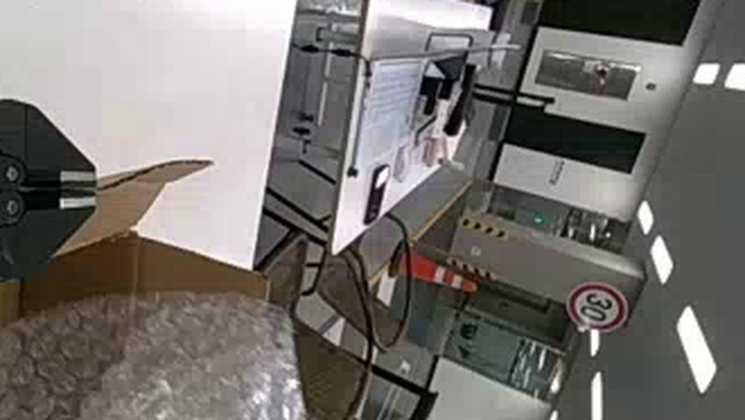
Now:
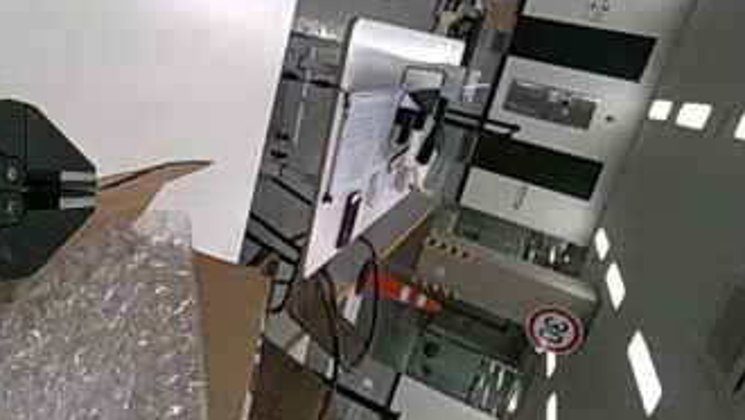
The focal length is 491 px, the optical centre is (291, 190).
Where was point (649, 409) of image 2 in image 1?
[702, 387]
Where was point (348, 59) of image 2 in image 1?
[368, 26]
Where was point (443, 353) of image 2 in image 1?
[481, 335]
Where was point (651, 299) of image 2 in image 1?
[702, 271]
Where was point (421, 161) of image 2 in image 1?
[449, 132]
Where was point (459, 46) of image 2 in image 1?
[485, 12]
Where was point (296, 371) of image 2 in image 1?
[332, 353]
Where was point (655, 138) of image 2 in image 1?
[702, 104]
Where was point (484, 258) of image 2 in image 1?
[520, 237]
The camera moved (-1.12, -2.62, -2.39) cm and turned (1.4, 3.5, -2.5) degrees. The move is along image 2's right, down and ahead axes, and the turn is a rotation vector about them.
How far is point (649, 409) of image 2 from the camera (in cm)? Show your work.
Match in image 1: (702, 387)
Lens distortion: small
With the camera's turn undone = (702, 387) rotated by (-1.4, -3.5, 2.5) degrees = (649, 408)
Shift in y = 408 - 409 = -1 px, too small to triangulate
Depth by eye ≈ 416.3 cm
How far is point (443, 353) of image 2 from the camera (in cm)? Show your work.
Match in image 1: (481, 335)
Lens distortion: small
With the camera's turn undone = (481, 335) rotated by (-1.4, -3.5, 2.5) degrees = (442, 352)
Shift in x = 442 - 443 = -1 px, too small to triangulate
Depth by eye ≈ 974.5 cm
